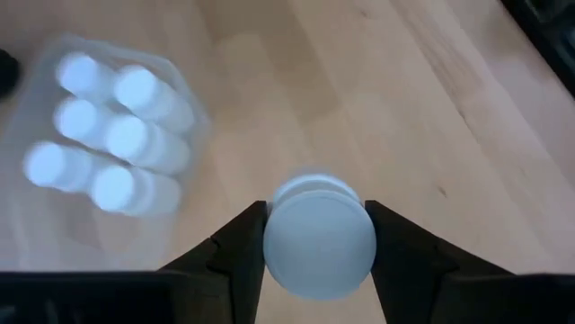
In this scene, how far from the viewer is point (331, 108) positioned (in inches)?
11.21

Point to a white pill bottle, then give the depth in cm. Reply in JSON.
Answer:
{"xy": [319, 242], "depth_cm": 8.5}

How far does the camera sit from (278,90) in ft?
0.976

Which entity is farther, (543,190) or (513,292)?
(543,190)

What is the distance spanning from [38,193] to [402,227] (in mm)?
396

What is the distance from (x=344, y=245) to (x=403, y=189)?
0.635 ft

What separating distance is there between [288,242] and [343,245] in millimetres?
16

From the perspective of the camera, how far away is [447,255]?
65mm

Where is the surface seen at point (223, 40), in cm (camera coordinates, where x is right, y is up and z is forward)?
(-7.4, 13.8, 32.1)

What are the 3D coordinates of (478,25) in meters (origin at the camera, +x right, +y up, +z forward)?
(0.181, 0.134, 0.276)

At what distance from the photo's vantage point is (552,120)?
9.83 inches

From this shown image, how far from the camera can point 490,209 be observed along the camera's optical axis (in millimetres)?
244

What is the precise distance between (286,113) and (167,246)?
176mm

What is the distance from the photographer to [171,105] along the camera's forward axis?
26.0 cm

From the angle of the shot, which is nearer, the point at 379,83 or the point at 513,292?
the point at 513,292

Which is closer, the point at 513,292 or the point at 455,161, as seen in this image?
the point at 513,292

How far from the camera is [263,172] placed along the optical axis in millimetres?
284

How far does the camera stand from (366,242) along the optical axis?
0.085 meters
